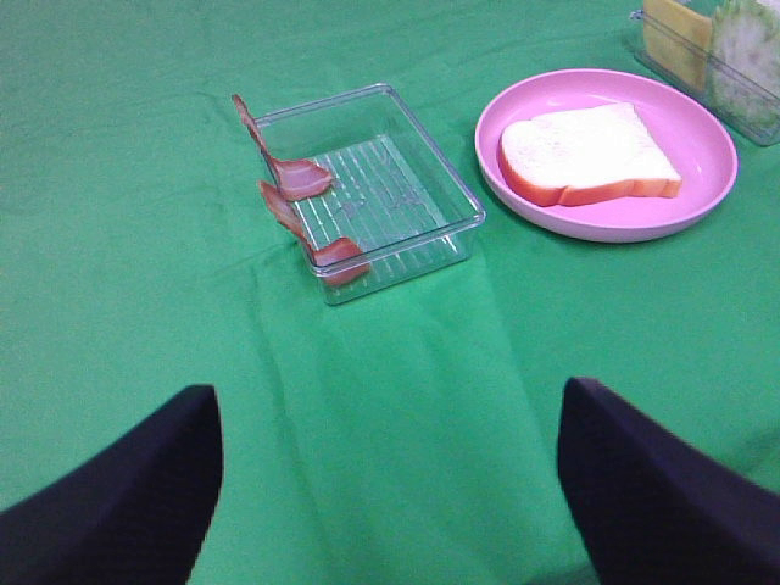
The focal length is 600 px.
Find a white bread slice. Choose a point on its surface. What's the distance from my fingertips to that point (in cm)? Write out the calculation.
Where the fingertips would meet: at (387, 423), depth ≈ 12.1 cm
White bread slice: at (589, 155), depth ≈ 50.5 cm
Forward = object depth - fingertip depth = 50.5 - 12.1 = 38.4 cm
Right of the fingertips ≈ 16.9 cm
Down from the fingertips ≈ -12.4 cm
Total distance = √(forward² + right² + down²) = √(38.4² + 16.9² + (-12.4)²) = 43.7 cm
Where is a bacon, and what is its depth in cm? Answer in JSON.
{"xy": [301, 179], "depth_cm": 53.3}
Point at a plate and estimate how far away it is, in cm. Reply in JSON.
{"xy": [691, 137], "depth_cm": 53.2}
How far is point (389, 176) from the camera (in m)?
0.536
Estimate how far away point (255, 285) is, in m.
0.461
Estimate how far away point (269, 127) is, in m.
0.530
